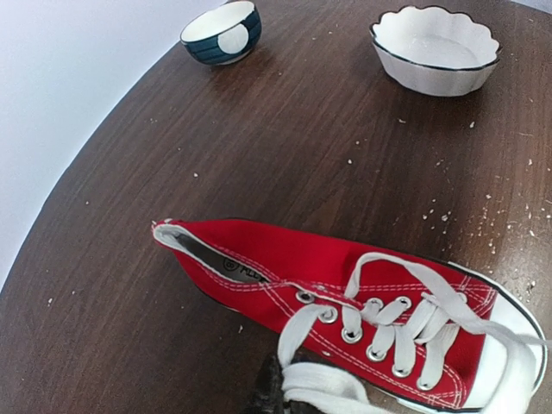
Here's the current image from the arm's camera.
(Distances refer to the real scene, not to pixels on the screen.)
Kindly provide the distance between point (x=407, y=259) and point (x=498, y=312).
Approximately 6.2 centimeters.
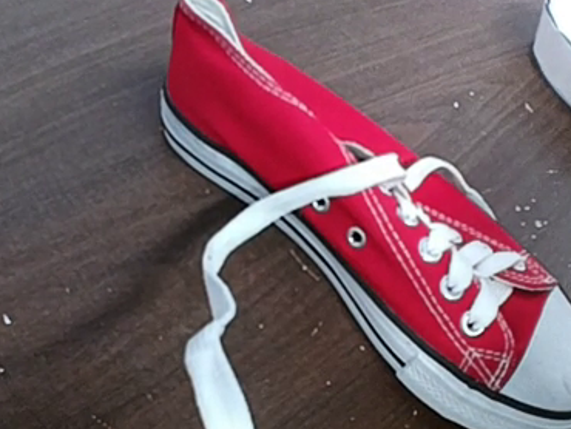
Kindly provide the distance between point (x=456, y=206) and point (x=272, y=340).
Approximately 9.7 centimeters.
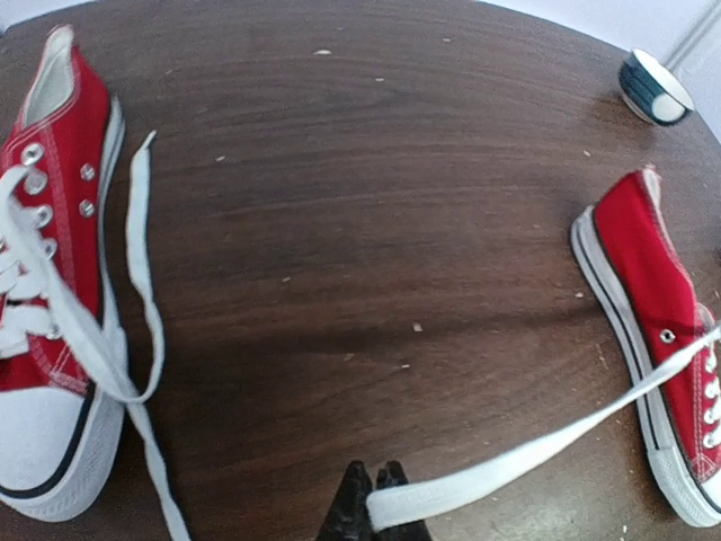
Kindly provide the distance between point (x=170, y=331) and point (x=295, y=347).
Approximately 6.2 centimeters.
